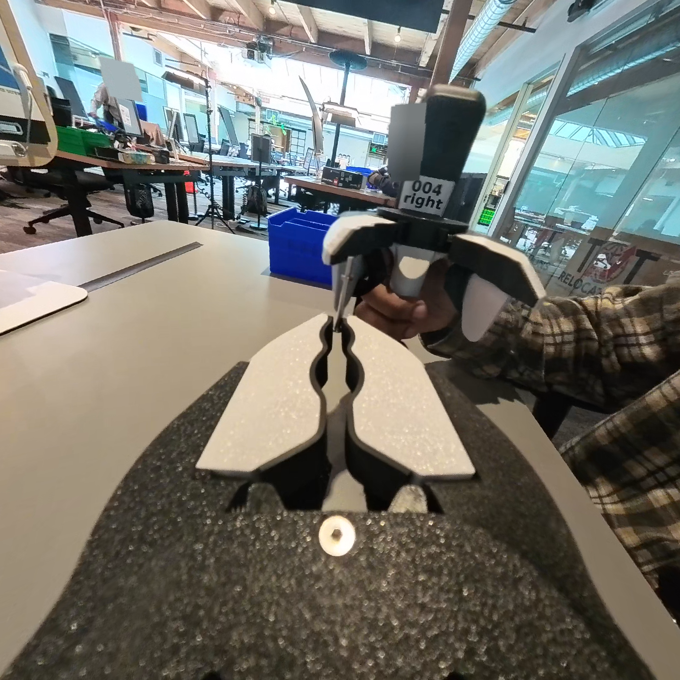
Q: Seen from the camera, which is farther off, the point at (x=452, y=474) or the point at (x=572, y=69)?
A: point at (x=572, y=69)
Q: Seen from the camera, which is farther off, the point at (x=584, y=54) or the point at (x=665, y=324)?
A: point at (x=584, y=54)
Q: Seen from the camera, which is farther off, the point at (x=312, y=385) or the point at (x=585, y=316)?
A: point at (x=585, y=316)
Q: What depth does the camera see the point at (x=175, y=474) at, in centimetres?
A: 6
